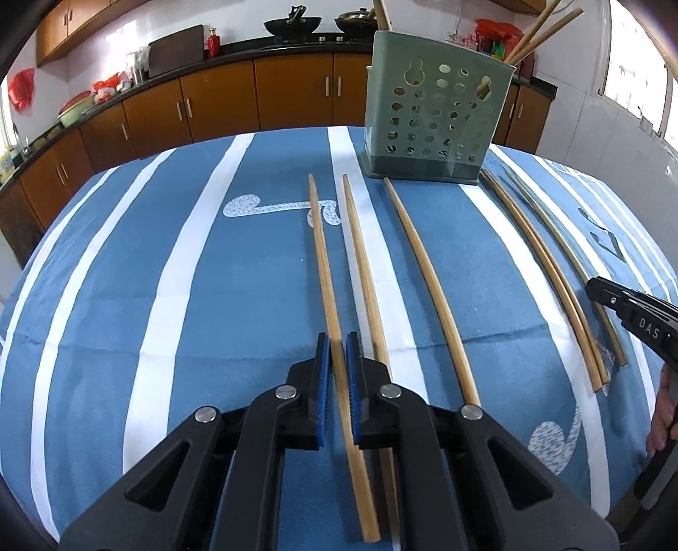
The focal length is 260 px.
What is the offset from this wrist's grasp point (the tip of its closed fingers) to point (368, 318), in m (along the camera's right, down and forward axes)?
(0.017, -0.011, 0.009)

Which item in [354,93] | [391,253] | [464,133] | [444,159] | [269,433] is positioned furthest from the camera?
[354,93]

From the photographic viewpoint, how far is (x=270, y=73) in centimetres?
92.6

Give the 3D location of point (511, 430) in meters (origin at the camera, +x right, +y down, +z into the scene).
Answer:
(0.090, 0.081, 0.096)

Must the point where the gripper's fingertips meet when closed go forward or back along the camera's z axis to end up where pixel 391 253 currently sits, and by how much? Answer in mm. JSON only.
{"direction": "forward", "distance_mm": 43}

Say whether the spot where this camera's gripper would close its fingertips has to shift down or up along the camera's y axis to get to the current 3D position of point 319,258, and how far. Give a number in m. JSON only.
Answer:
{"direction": "up", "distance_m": 0.045}

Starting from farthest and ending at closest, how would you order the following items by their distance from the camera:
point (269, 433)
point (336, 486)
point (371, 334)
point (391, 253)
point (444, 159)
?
point (444, 159) → point (391, 253) → point (371, 334) → point (336, 486) → point (269, 433)

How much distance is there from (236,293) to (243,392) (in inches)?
2.42

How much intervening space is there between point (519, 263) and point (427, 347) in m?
0.116

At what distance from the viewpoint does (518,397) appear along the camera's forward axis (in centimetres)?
10.7

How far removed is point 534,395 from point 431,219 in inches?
5.97

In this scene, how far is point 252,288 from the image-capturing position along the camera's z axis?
0.498ft

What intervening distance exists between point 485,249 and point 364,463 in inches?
6.65

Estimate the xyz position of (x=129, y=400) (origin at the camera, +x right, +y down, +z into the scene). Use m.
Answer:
(-0.116, 0.070, 0.098)

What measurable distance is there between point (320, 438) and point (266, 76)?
1.353 meters

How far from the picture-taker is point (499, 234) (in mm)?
193

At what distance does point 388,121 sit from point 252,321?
0.624 ft

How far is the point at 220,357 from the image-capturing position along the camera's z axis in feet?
0.401

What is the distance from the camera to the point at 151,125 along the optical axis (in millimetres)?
941

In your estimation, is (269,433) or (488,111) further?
(488,111)

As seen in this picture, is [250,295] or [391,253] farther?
[391,253]

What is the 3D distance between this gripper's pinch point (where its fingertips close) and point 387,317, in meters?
0.032

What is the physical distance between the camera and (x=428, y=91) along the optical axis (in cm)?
16.9

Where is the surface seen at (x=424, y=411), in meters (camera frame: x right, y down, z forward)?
(0.024, 0.039, 0.064)

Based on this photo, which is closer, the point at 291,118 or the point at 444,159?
the point at 444,159

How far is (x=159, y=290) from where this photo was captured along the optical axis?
0.147m

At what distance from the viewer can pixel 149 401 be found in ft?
0.330
